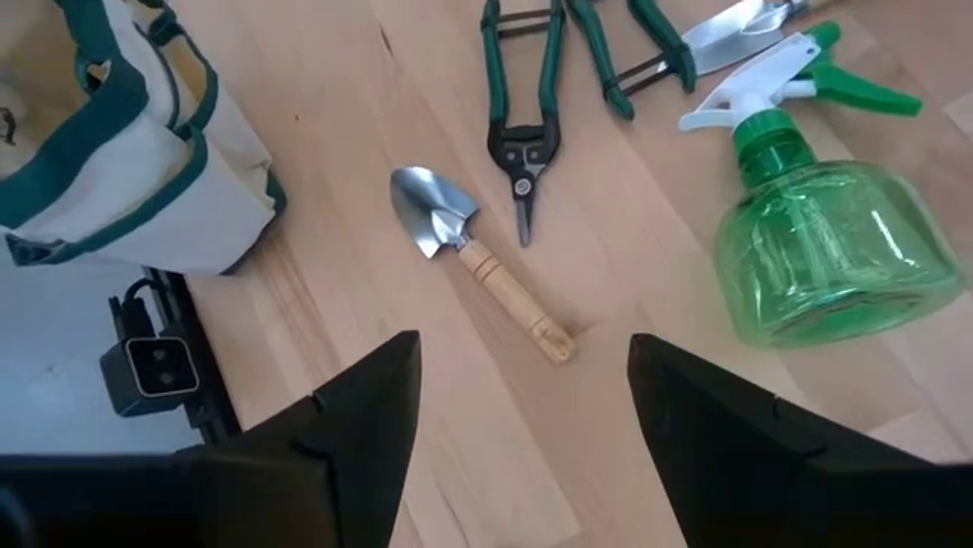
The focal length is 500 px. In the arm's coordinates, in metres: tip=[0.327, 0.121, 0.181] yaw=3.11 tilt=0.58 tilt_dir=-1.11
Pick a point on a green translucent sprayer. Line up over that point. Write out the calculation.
Green translucent sprayer: pixel (823, 242)
Spot straight below the gripper: (599, 349)
Offset right in the picture ≈ 0.100 m
Offset up in the picture ≈ 0.045 m
Picture right, in the arm's axes = (cos(yaw), sin(yaw)) = (cos(3.11), sin(3.11)) = (-1.000, 0.032)
Picture up, in the arm's axes = (-sin(yaw), cos(yaw)) = (-0.032, -1.000)
Move = offset right × picture right + offset up × picture up = 0.100 × (-1.000, 0.032) + 0.045 × (-0.032, -1.000) = (-0.101, -0.042) m
New position = tip + move = (0.327, 0.121) + (-0.101, -0.042) = (0.226, 0.079) m
Distance to move = √((-0.101)² + (-0.042)²) = 0.109 m
Already lined up (within 0.02 m)? 0.109 ≥ 0.02, so no
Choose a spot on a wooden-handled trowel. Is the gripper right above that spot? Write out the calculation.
Wooden-handled trowel: pixel (479, 262)
Spot straight below the gripper: (599, 349)
Offset right in the picture ≈ -0.070 m
Offset up in the picture ≈ 0.053 m
Picture right, in the arm's axes = (cos(yaw), sin(yaw)) = (cos(3.11), sin(3.11)) = (-1.000, 0.032)
Picture up, in the arm's axes = (-sin(yaw), cos(yaw)) = (-0.032, -1.000)
Move = offset right × picture right + offset up × picture up = -0.070 × (-1.000, 0.032) + 0.053 × (-0.032, -1.000) = (0.068, -0.055) m
New position = tip + move = (0.327, 0.121) + (0.068, -0.055) = (0.395, 0.066) m
Distance to move = √(0.068² + (-0.055)²) = 0.087 m
Lined up (within 0.02 m)? 0.087 ≥ 0.02, so no
